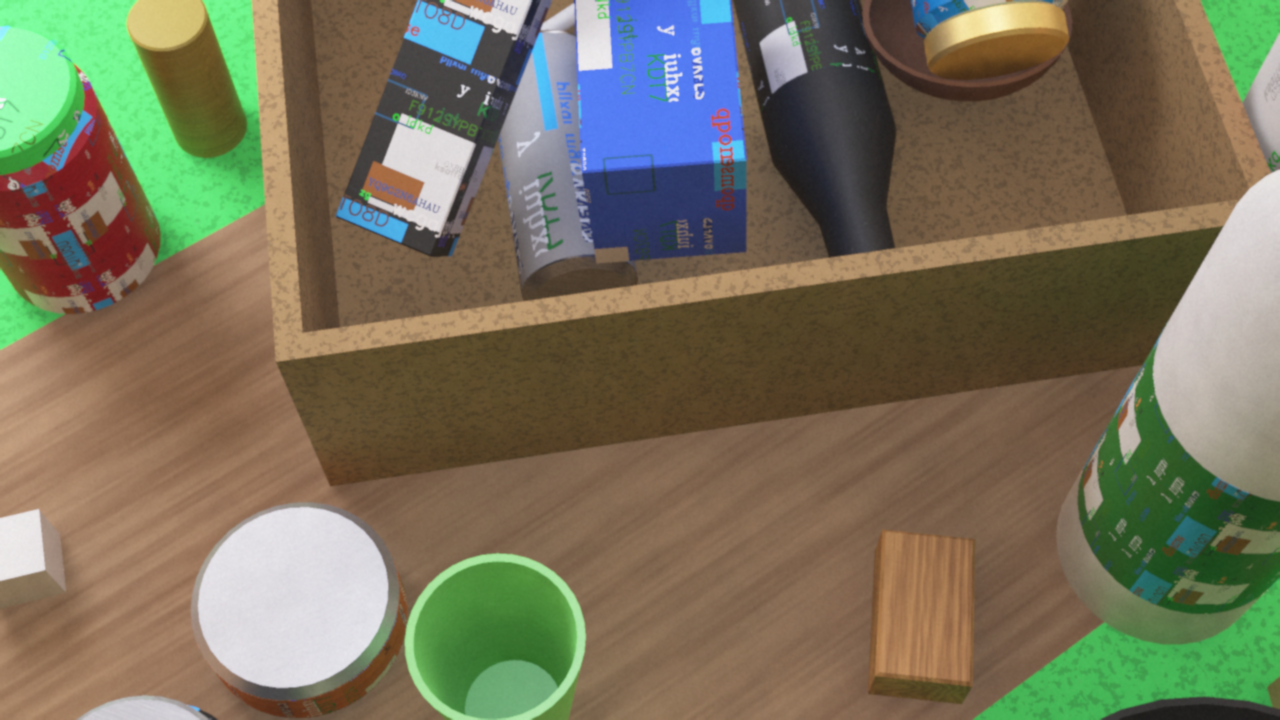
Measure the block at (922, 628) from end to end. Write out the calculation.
True size ≈ 6.8 cm
Endpoints: (919, 699), (927, 534)
Size in the image = sqrt((927 - 919)^2 + (699 - 534)^2) = 165 px
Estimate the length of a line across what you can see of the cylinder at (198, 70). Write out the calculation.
True size ≈ 3.5 cm
Endpoints: (152, 87), (225, 61)
Size in the image = sqrt((225 - 152)^2 + (87 - 61)^2) = 77 px
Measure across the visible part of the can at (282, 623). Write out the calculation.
True size ≈ 8.3 cm
Endpoints: (218, 675), (384, 543)
Size in the image = sqrt((384 - 218)^2 + (675 - 543)^2) = 212 px
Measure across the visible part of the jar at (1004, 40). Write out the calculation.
True size ≈ 6.2 cm
Endpoints: (924, 40), (1068, 40)
Size in the image = 1068 - 924 = 144 px
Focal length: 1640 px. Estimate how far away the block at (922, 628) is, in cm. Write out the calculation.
Depth = focal length * true size / size in the image = 1640 * 6.8 / 165 = 67.6 cm
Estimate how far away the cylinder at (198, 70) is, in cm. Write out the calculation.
Depth = focal length * true size / size in the image = 1640 * 3.5 / 77 = 74.5 cm
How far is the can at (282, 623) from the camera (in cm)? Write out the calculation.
Depth = focal length * true size / size in the image = 1640 * 8.3 / 212 = 64.2 cm
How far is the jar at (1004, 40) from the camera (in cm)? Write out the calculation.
Depth = focal length * true size / size in the image = 1640 * 6.2 / 144 = 70.6 cm
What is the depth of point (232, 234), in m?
0.789
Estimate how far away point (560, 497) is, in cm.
72.5
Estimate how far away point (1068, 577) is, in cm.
70.4
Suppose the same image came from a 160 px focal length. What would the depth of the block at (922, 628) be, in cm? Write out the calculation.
Depth = focal length * true size / size in the image = 160 * 6.8 / 165 = 6.6 cm
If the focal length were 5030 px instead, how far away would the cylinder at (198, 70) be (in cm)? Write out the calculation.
Depth = focal length * true size / size in the image = 5030 * 3.5 / 77 = 228.6 cm
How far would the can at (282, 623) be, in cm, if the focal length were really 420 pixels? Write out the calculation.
Depth = focal length * true size / size in the image = 420 * 8.3 / 212 = 16.4 cm
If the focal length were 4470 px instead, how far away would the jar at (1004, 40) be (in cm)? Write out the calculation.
Depth = focal length * true size / size in the image = 4470 * 6.2 / 144 = 192.5 cm
